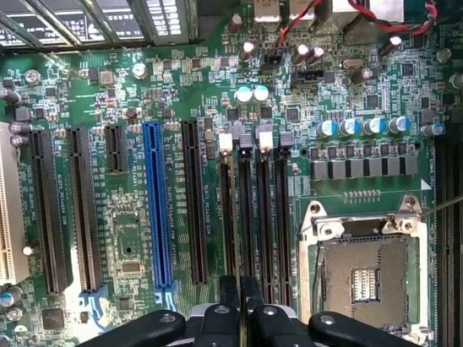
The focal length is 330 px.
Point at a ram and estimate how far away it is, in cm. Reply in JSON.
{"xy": [237, 256], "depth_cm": 19.0}
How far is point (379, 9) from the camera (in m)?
0.16
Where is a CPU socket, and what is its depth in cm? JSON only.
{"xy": [361, 274], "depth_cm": 19.3}
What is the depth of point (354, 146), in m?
0.19
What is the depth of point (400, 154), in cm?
19.0
